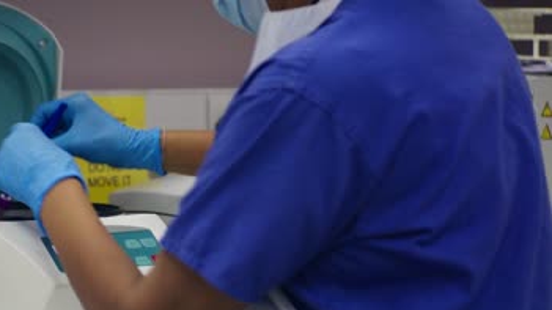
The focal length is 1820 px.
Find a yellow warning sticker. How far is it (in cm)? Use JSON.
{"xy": [104, 172], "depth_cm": 277.1}
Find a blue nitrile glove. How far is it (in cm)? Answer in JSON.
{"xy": [103, 136], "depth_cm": 233.7}
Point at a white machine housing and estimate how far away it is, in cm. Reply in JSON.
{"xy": [22, 309], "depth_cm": 225.4}
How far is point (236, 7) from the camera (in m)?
2.139
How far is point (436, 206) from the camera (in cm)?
185.0
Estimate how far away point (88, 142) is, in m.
2.332
